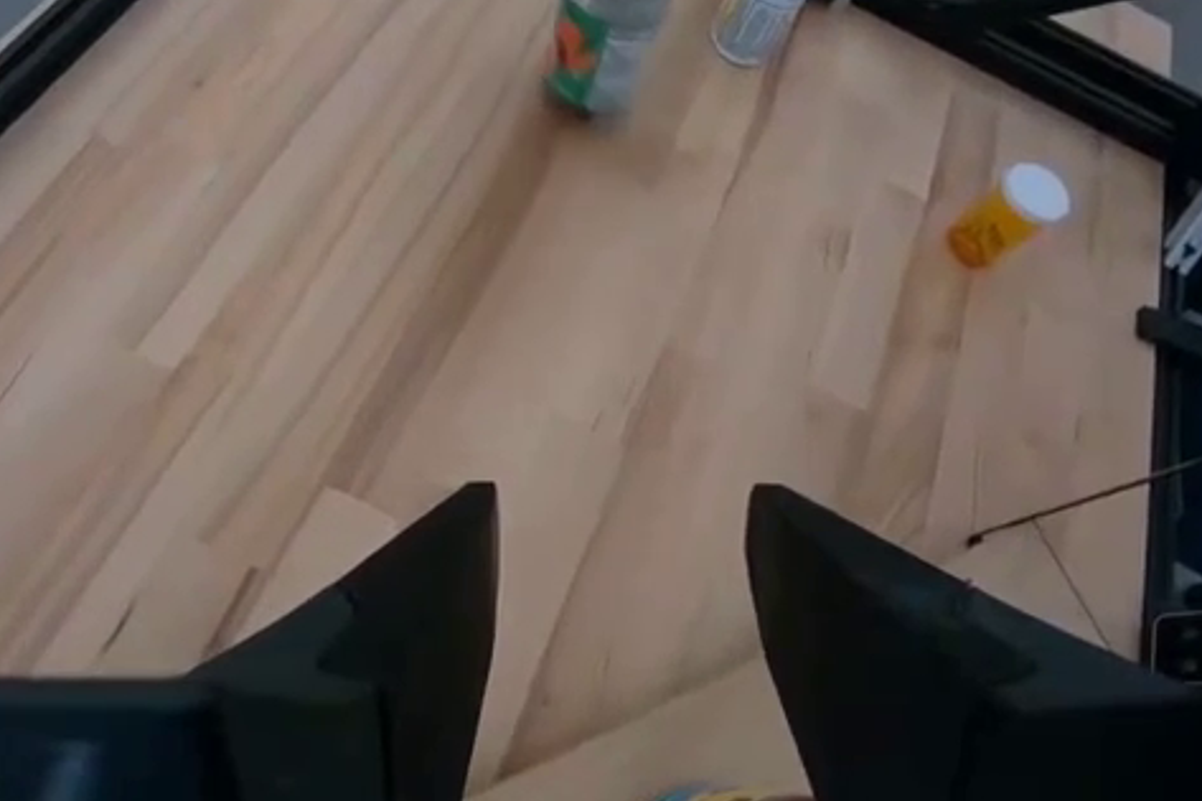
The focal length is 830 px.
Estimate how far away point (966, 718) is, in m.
0.061
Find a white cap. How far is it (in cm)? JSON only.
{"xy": [1030, 186], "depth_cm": 53.0}
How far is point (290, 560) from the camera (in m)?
0.397
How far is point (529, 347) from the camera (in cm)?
47.3
